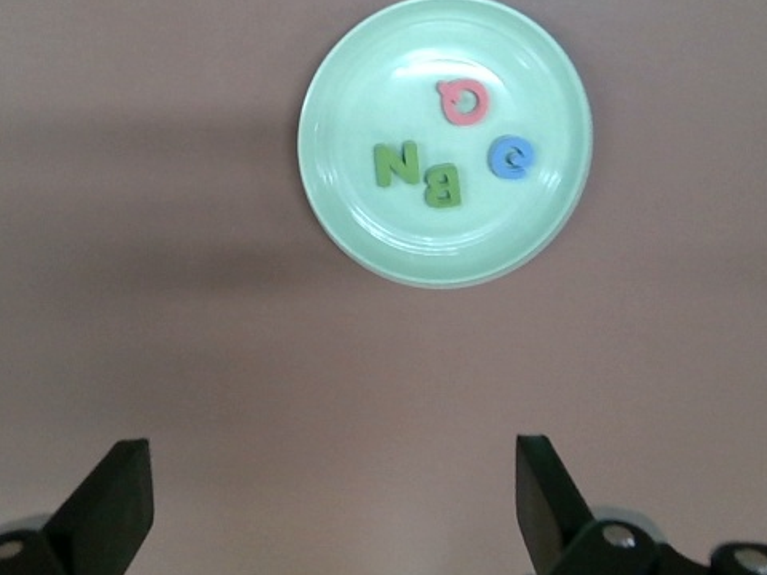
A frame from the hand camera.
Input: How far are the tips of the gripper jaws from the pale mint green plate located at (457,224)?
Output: 30cm
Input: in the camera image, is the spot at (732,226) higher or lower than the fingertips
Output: higher
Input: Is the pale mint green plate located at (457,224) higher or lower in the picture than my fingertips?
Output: higher
